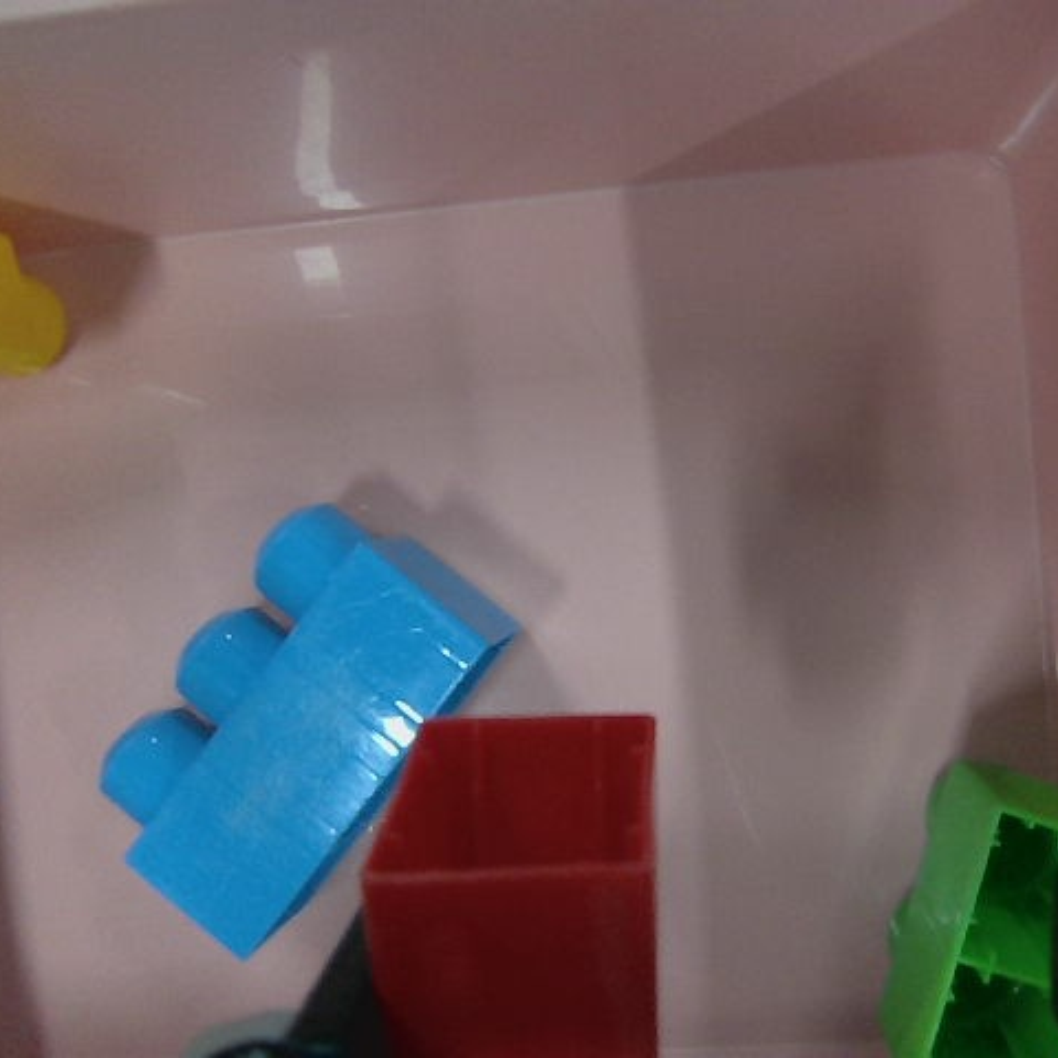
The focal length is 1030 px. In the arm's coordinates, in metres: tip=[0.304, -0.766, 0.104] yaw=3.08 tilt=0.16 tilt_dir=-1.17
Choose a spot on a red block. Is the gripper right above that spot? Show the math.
Red block: pixel (505, 946)
Going straight down, the gripper lands at: (737, 770)
Error right in the image: about -0.026 m
Error up in the image: about 0.008 m (as if seen from straight overhead; perspective puts the point's pixel below the landing spot)
Image right, in the arm's axes = (cos(yaw), sin(yaw)) = (cos(3.08), sin(3.08)) = (-0.998, 0.062)
Image up, in the arm's axes = (-sin(yaw), cos(yaw)) = (-0.062, -0.998)
Move = error right * image right + error up * image up = -0.026 * (-0.998, 0.062) + 0.008 * (-0.062, -0.998) = (0.025, -0.010) m
Target = tip + move = (0.304, -0.766) + (0.025, -0.010) = (0.329, -0.776) m
Distance to move = sqrt(0.025^2 + (-0.010)^2) = 0.027 m
Lined up (within 0.02 m)? 0.027 >= 0.02, so no
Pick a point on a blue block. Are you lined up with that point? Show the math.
Blue block: pixel (250, 787)
Going straight down, the gripper lands at: (737, 770)
Error right in the image: about -0.109 m
Error up in the image: about 0.003 m
Image right, in the arm's axes = (cos(yaw), sin(yaw)) = (cos(3.08), sin(3.08)) = (-0.998, 0.062)
Image up, in the arm's axes = (-sin(yaw), cos(yaw)) = (-0.062, -0.998)
Move = error right * image right + error up * image up = -0.109 * (-0.998, 0.062) + 0.003 * (-0.062, -0.998) = (0.109, -0.010) m
Target = tip + move = (0.304, -0.766) + (0.109, -0.010) = (0.413, -0.776) m
Distance to move = sqrt(0.109^2 + (-0.010)^2) = 0.109 m
Lined up (within 0.02 m)? 0.109 >= 0.02, so no
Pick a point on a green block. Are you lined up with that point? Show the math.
Green block: pixel (970, 935)
Going straight down, the gripper lands at: (737, 770)
Error right in the image: about 0.047 m
Error up in the image: about -0.024 m
Image right, in the arm's axes = (cos(yaw), sin(yaw)) = (cos(3.08), sin(3.08)) = (-0.998, 0.062)
Image up, in the arm's axes = (-sin(yaw), cos(yaw)) = (-0.062, -0.998)
Move = error right * image right + error up * image up = 0.047 * (-0.998, 0.062) + (-0.024) * (-0.062, -0.998) = (-0.045, 0.027) m
Target = tip + move = (0.304, -0.766) + (-0.045, 0.027) = (0.259, -0.739) m
Distance to move = sqrt((-0.045)^2 + 0.027^2) = 0.052 m
Lined up (within 0.02 m)? 0.052 >= 0.02, so no
